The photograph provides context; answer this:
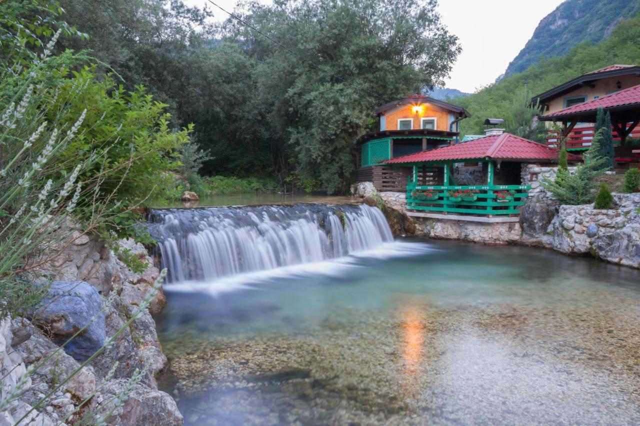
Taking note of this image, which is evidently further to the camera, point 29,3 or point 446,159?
point 446,159

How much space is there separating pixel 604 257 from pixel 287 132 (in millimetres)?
22136

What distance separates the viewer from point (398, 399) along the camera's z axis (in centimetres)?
474

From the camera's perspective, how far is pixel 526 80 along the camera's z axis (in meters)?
47.6

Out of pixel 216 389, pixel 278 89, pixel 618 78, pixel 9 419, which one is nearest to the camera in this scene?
pixel 9 419

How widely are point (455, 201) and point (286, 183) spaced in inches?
686

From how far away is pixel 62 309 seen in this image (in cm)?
332

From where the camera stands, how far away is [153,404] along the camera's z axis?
356cm

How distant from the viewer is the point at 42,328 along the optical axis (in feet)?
10.6

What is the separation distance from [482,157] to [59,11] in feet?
45.4

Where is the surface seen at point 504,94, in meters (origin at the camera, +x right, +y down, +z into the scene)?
(21.16, -13.57, 46.41)

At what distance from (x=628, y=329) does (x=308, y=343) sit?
5365mm

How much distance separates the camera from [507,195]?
48.8 ft

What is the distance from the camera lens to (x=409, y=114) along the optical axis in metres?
23.0

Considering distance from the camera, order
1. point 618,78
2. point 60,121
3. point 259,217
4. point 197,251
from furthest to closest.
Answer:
point 618,78 → point 259,217 → point 197,251 → point 60,121

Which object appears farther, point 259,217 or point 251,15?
point 251,15

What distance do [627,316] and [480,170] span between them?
13.0m

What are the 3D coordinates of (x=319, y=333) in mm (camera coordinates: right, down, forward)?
(-4, 2015, 6773)

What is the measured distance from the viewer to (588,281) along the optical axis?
10125 mm

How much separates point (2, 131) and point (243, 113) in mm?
28966

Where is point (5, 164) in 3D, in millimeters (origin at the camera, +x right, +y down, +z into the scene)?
(-2184, -336, 2811)

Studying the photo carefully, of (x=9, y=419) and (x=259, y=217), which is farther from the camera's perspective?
(x=259, y=217)

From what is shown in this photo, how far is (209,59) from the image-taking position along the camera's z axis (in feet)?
83.9
